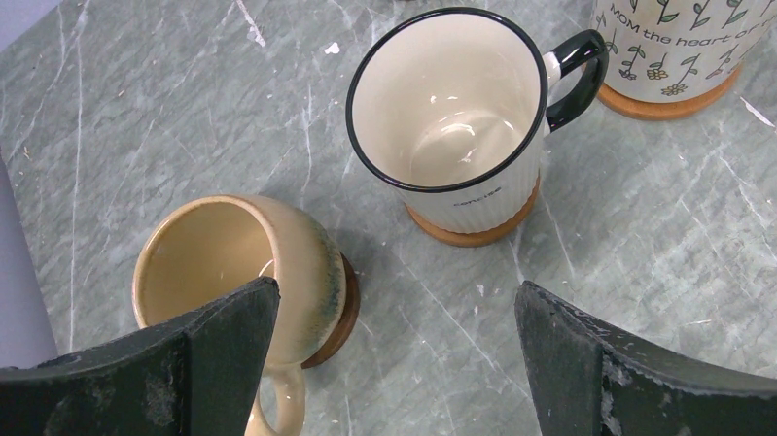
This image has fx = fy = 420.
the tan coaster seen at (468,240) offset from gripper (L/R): right 0.041 metres
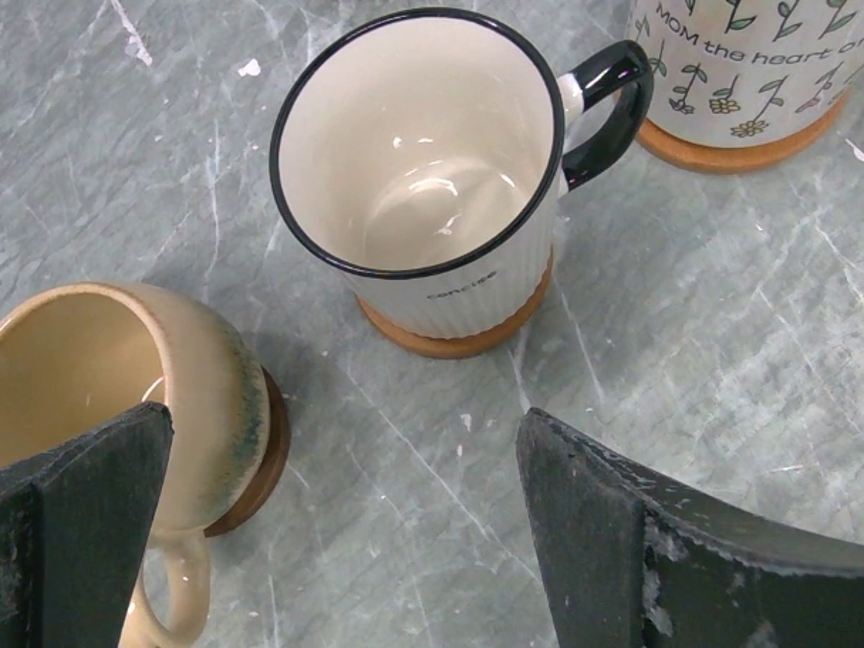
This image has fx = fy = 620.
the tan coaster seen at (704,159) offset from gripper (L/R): right 0.146 metres
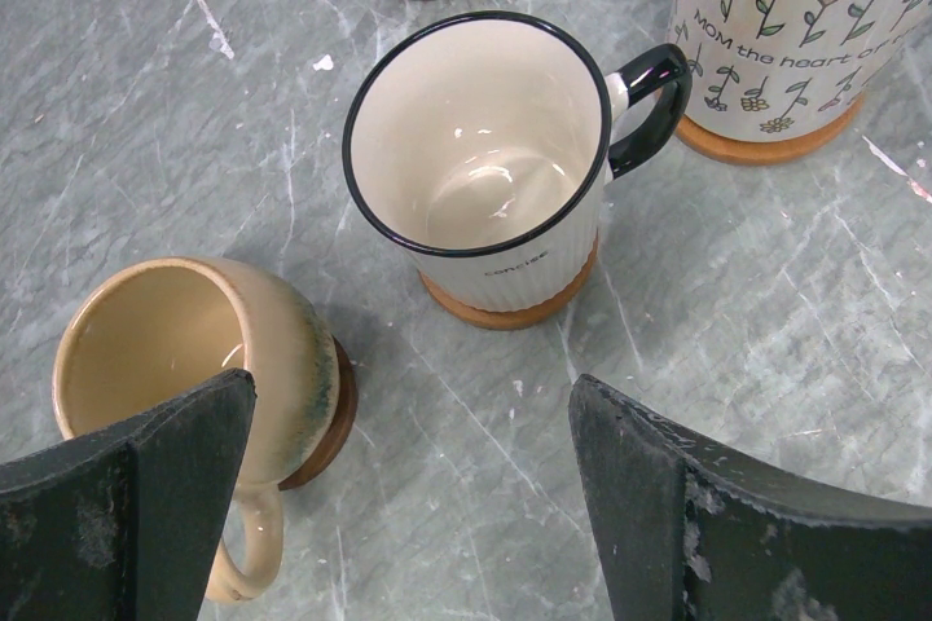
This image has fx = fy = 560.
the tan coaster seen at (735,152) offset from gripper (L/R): right 0.145 metres
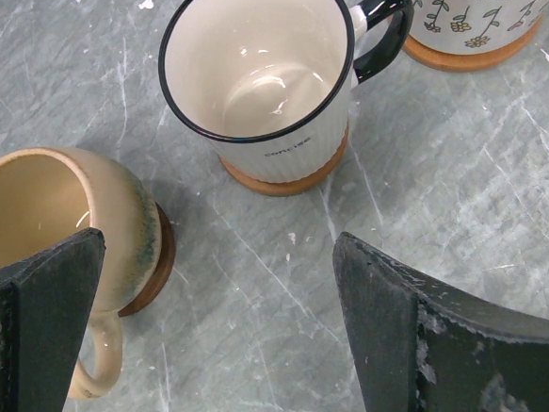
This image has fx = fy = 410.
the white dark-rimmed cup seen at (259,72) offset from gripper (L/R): right 0.021 metres
